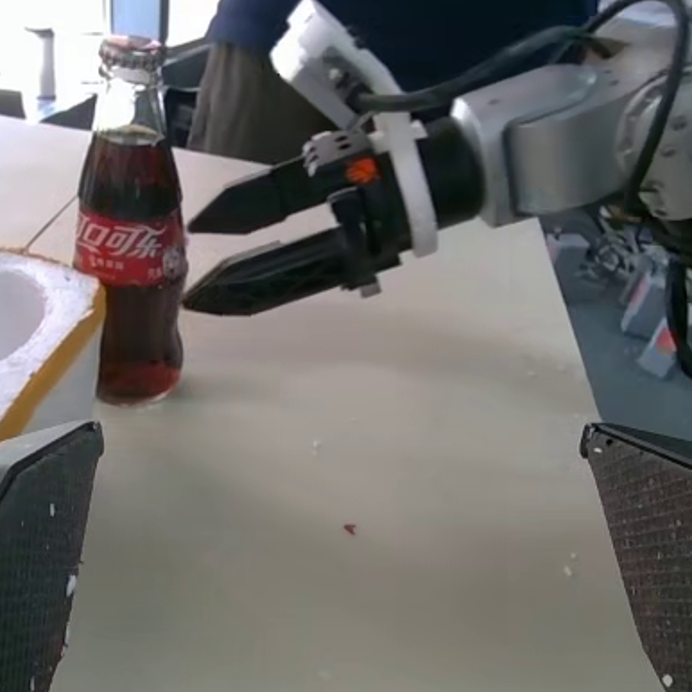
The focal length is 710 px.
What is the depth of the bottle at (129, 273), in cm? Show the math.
Real size ~ 17.4 cm
Edges: (129, 38), (129, 404)
Apparent size = 404 - 38 = 366 px
Depth = focal length * real size / apparent size = 710 * 17.4 / 366 = 33.8 cm
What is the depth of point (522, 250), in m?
0.61
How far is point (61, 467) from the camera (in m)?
0.09
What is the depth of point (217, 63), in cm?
83.3
